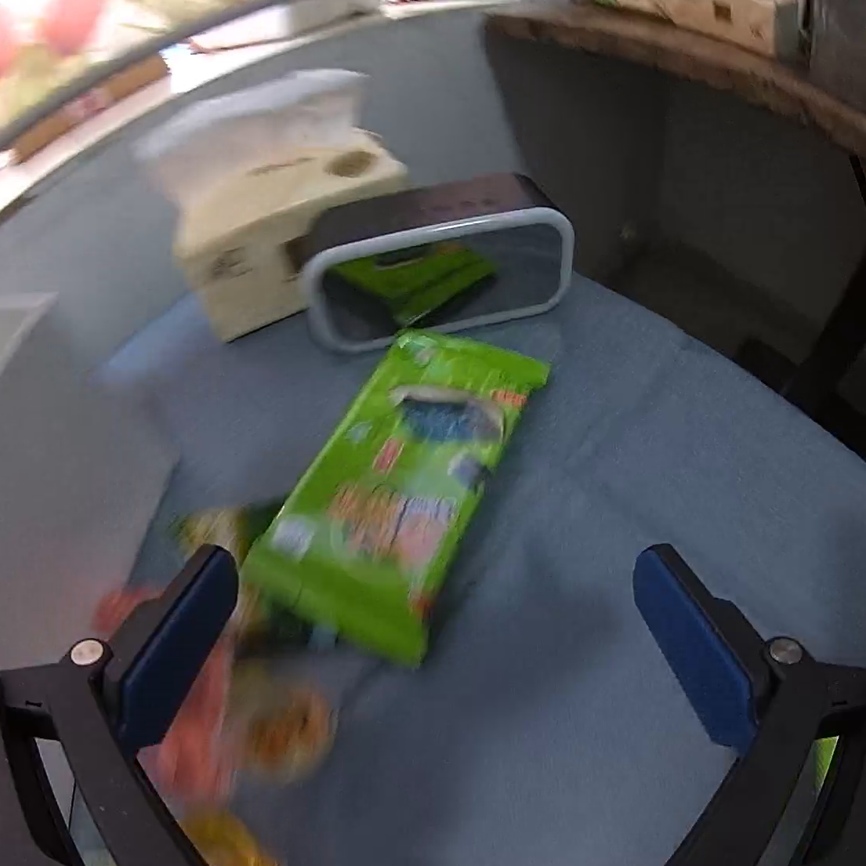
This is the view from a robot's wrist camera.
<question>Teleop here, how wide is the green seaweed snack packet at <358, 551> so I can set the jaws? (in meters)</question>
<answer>0.069 meters wide.</answer>
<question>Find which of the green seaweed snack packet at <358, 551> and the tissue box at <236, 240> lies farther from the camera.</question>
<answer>That's the tissue box.</answer>
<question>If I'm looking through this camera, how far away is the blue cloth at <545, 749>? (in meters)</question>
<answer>It's about 0.145 meters away.</answer>
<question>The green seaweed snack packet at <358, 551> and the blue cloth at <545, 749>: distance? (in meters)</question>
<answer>Around 0.108 meters, point to point.</answer>
